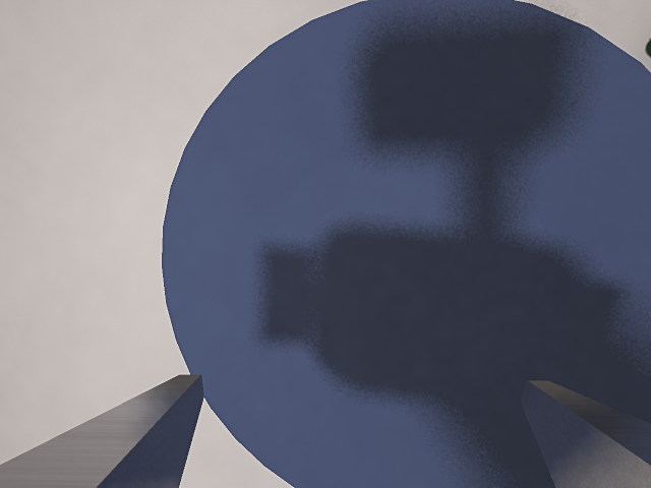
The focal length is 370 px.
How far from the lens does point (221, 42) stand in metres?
0.159

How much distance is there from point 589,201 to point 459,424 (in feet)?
0.320

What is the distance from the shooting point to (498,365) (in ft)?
0.475

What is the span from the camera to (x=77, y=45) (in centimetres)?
17.9

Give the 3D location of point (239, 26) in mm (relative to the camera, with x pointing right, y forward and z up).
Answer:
(-36, 155, 91)

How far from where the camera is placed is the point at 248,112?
0.142 metres

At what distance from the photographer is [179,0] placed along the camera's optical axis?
16.1 centimetres

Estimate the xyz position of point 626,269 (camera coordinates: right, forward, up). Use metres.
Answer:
(0.098, 0.121, -0.008)

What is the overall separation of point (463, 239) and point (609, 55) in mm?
69

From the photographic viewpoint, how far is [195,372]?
0.543 ft

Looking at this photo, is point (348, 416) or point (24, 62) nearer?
point (348, 416)

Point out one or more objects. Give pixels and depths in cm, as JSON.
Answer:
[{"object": "plate", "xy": [415, 242], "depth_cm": 14.6}]

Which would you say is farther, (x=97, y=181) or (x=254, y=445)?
(x=97, y=181)

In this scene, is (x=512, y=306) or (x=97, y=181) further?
(x=97, y=181)

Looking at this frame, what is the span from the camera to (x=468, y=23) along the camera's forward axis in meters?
0.116

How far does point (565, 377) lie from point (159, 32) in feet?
0.716

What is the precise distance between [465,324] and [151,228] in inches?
6.00

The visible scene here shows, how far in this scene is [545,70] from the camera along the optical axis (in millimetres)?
114
